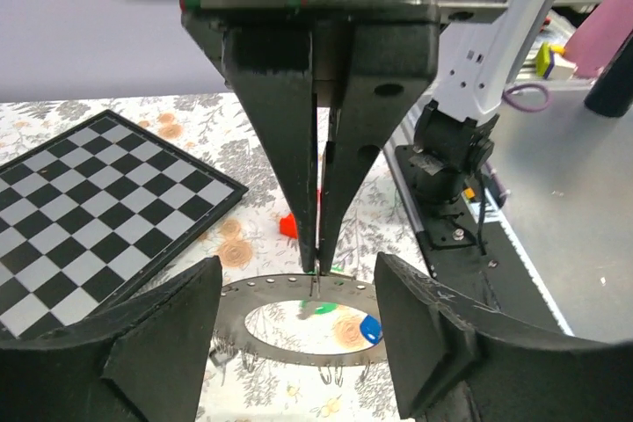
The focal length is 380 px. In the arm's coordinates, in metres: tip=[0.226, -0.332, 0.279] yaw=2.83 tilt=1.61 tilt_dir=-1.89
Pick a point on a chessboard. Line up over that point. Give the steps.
Chessboard: pixel (61, 230)
Where the gripper would land: (296, 262)
Gap right in the image ≈ -0.300 m
Gap up in the image ≈ 0.214 m
Image right, in the arm's axes = (cos(yaw), sin(yaw)) = (cos(2.83), sin(2.83)) = (-0.952, 0.307)
Image up, in the arm's axes = (-sin(yaw), cos(yaw)) = (-0.307, -0.952)
Move = gap right * image right + gap up * image up = -0.300 * (-0.952, 0.307) + 0.214 * (-0.307, -0.952) = (0.220, -0.296) m
Goal = tip + move = (0.226, -0.332) + (0.220, -0.296) = (0.446, -0.628) m
Distance to move = sqrt(0.220^2 + (-0.296)^2) = 0.369 m
Already lined up (within 0.02 m)? 0.369 >= 0.02, so no
